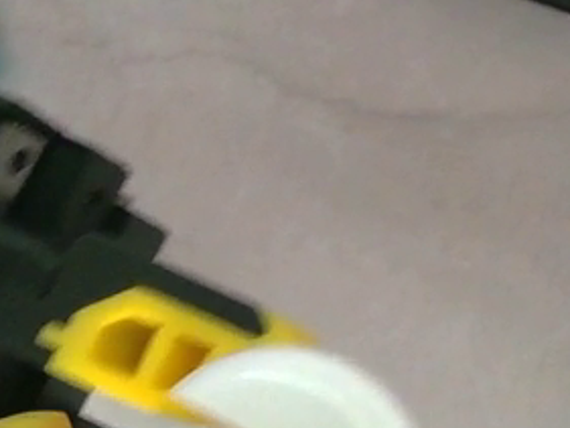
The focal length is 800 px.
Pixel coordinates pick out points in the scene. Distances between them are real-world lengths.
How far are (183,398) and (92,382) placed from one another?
0.084ft

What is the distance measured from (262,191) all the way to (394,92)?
0.300 ft

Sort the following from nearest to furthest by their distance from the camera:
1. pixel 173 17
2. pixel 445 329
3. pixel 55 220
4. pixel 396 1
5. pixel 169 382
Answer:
pixel 169 382 < pixel 55 220 < pixel 445 329 < pixel 396 1 < pixel 173 17

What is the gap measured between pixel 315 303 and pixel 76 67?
22.7 cm

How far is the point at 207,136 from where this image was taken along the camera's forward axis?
1.513 feet

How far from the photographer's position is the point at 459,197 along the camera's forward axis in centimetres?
40.4

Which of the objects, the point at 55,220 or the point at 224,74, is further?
the point at 224,74

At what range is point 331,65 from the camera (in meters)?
0.456

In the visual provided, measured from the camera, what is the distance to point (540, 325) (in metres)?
0.369

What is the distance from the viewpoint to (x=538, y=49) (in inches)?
16.61

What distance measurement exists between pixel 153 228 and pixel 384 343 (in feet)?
0.674

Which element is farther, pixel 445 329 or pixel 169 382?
pixel 445 329

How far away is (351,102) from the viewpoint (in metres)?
0.443

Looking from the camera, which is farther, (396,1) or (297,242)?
(396,1)

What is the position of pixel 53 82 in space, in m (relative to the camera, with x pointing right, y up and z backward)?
(-0.146, 0.084, -0.510)

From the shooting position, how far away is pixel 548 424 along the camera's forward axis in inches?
13.84

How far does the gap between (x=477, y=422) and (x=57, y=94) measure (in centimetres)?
31.9

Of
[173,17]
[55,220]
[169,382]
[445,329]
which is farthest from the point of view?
[173,17]

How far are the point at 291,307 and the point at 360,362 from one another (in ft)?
0.149

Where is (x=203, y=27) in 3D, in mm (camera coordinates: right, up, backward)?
(-50, 116, -493)

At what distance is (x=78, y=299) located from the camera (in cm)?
15.0

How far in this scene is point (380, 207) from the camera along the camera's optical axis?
1.357 feet

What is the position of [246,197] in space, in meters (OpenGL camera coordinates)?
(-0.020, 0.009, -0.439)
